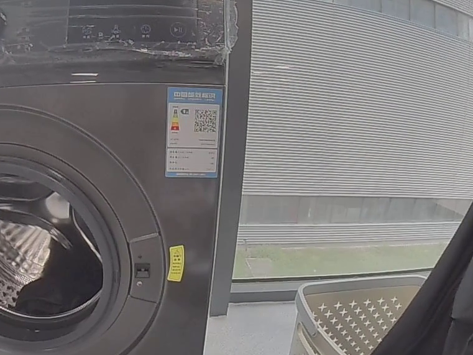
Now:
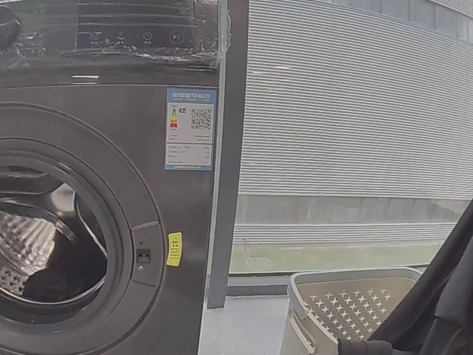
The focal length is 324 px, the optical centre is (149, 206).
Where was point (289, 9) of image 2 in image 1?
[292, 7]
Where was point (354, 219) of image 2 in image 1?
[358, 223]
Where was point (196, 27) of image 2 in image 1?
[199, 19]
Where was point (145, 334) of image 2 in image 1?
[144, 351]
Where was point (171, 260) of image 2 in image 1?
[172, 275]
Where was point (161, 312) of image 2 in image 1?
[162, 328]
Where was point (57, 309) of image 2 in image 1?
[51, 324]
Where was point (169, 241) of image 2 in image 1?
[170, 255]
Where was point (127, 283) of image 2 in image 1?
[125, 298]
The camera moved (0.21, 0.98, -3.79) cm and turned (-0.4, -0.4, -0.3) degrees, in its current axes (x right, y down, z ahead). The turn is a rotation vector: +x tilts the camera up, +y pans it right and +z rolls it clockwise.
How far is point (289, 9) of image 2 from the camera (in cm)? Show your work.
Same point in image 1: (292, 7)
Lens distortion: too large to triangulate
Depth ≈ 90.9 cm
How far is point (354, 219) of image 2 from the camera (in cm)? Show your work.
Same point in image 1: (358, 223)
Lens distortion: too large to triangulate
Depth ≈ 117.1 cm
